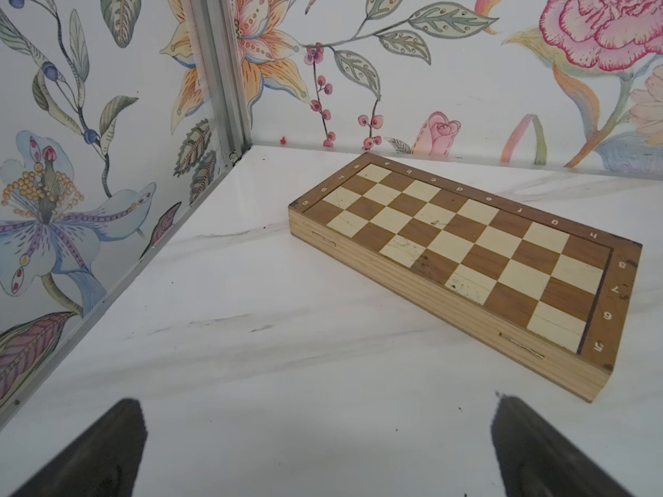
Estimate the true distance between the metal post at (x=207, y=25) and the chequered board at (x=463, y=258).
approximately 38.6 cm

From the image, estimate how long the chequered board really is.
approximately 23.6 cm

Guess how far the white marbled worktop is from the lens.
approximately 24.0 cm

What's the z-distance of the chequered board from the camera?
approximately 25.9 cm

